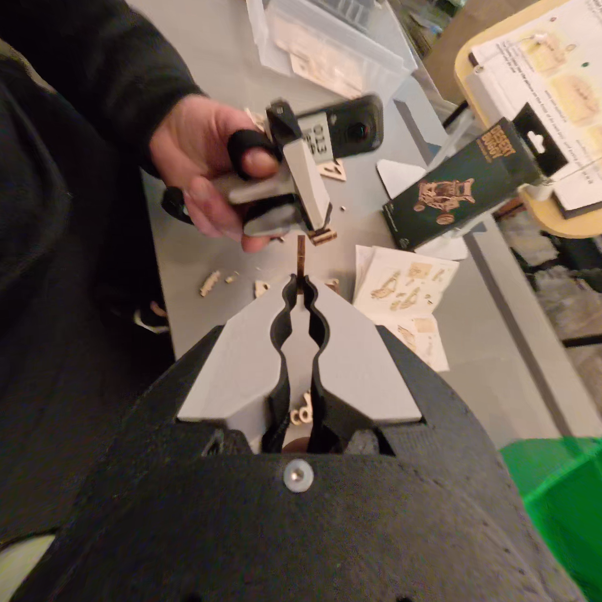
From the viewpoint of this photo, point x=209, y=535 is 0.042 m away.
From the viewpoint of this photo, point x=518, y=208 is 2.175 m away.
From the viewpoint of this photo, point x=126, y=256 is 0.266 m away.
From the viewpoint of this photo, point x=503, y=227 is 2.348 m away.
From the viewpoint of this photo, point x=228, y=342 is 0.086 m away.
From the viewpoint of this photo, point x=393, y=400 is 0.068 m away.
